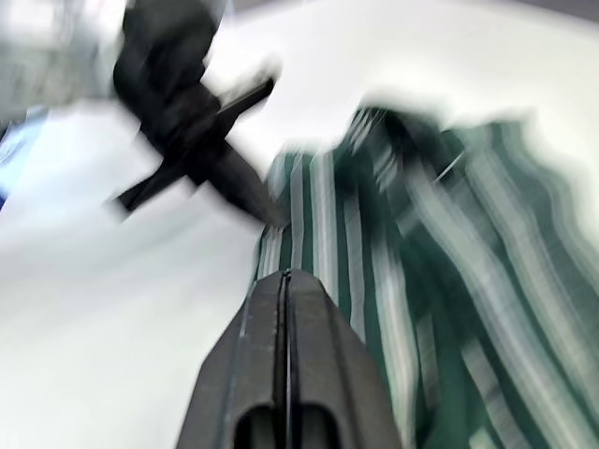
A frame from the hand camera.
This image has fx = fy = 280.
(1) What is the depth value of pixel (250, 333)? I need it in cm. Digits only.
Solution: 6.4
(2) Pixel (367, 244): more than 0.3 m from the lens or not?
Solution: no
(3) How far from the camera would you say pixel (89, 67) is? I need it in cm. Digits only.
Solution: 20.4
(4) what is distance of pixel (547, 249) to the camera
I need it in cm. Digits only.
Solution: 17.0
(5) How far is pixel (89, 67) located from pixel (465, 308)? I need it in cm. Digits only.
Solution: 29.9
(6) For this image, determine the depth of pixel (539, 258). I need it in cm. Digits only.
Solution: 16.9
